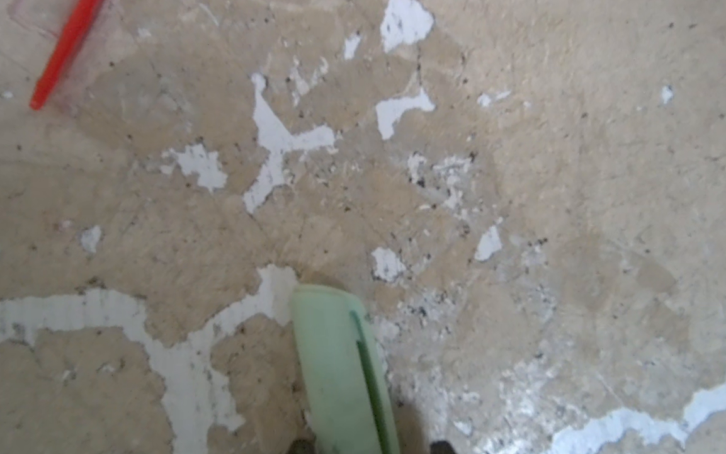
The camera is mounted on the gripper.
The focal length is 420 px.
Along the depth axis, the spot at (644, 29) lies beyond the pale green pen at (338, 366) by 2.7 cm.
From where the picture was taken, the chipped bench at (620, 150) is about 11.2 cm away.
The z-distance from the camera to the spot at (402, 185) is 10.7 cm.
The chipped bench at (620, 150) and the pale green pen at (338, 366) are 9.1 cm apart.
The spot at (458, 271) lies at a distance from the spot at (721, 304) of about 7.2 cm.
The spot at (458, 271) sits 10.6 cm from the camera.
